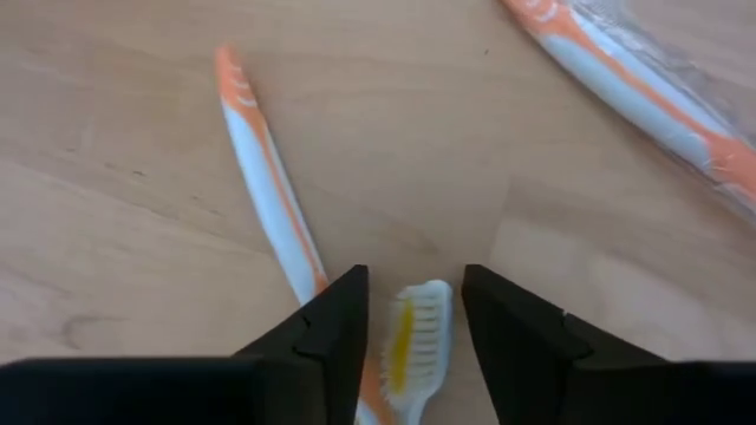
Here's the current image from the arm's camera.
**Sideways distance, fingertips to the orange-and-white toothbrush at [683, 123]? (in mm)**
right: 69 millimetres

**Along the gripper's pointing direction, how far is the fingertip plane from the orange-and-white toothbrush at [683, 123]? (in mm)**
5 millimetres

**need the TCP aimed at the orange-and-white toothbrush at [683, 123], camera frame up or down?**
up

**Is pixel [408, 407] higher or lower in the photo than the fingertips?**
lower

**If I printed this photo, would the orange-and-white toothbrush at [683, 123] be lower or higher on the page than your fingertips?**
higher

